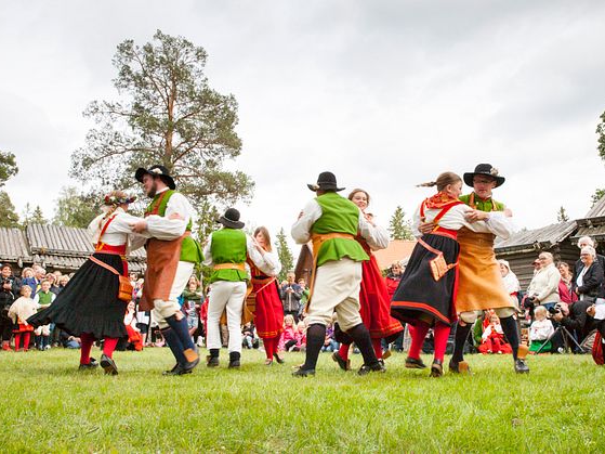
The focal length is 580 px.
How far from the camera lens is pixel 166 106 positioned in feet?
90.0

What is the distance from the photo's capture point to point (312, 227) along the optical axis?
18.4 feet

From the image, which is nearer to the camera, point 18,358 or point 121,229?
point 121,229

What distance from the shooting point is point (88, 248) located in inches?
996

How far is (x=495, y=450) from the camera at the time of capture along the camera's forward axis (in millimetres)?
2552

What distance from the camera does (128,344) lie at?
1383 centimetres

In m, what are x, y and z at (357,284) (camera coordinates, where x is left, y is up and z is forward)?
(-0.52, -0.54, 5.47)

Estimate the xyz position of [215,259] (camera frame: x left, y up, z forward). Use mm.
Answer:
(1085, -409, 7405)

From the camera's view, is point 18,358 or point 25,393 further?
point 18,358

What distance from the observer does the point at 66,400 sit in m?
3.74

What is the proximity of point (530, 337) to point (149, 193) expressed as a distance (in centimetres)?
753

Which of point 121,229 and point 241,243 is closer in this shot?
point 121,229

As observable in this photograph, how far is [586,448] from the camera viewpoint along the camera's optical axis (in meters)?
2.55

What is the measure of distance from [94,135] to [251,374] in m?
23.2

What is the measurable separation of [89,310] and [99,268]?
0.43 meters

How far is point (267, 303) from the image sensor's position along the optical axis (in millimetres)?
7794

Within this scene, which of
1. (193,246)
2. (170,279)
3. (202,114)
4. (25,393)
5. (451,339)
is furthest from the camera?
(202,114)

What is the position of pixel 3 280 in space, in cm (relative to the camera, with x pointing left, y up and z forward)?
(647, -115, 1308)

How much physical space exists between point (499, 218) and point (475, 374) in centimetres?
146

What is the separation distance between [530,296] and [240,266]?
6.13 meters

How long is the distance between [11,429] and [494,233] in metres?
4.19

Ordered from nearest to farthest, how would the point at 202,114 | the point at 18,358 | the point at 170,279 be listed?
the point at 170,279
the point at 18,358
the point at 202,114

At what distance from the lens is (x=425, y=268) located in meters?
5.21
